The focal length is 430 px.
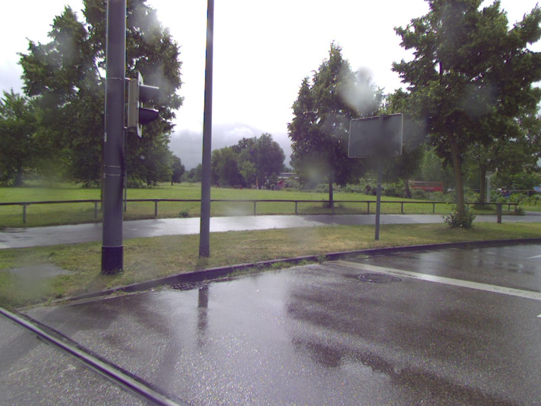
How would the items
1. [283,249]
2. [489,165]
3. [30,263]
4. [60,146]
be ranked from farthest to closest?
1. [489,165]
2. [60,146]
3. [283,249]
4. [30,263]

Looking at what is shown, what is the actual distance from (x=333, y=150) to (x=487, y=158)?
1078 cm

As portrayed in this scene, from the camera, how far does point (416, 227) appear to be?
16.2 m

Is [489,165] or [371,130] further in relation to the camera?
[489,165]

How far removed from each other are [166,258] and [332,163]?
1608cm

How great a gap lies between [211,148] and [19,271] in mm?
3973

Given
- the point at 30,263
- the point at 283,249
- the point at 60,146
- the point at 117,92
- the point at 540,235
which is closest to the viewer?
the point at 117,92

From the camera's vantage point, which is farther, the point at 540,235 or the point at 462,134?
the point at 462,134

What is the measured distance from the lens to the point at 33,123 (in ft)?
53.3

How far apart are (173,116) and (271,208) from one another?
654 centimetres

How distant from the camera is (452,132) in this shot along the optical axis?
17409 mm

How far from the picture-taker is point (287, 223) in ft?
51.1

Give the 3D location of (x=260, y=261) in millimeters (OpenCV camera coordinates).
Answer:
(-184, 1044, 7951)

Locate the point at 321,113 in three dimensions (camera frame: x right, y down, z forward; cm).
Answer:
(253, -435, 2155)

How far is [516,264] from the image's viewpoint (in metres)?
9.12

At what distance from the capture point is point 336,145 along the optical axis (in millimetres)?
22245

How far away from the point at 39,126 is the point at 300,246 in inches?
478

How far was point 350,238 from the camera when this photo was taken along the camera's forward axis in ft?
39.0

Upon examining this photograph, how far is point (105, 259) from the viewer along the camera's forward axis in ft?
22.4

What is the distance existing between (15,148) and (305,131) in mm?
30358

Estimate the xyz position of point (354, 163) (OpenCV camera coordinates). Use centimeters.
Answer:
(429, -193, 2212)

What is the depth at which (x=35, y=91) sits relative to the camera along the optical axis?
1509 centimetres
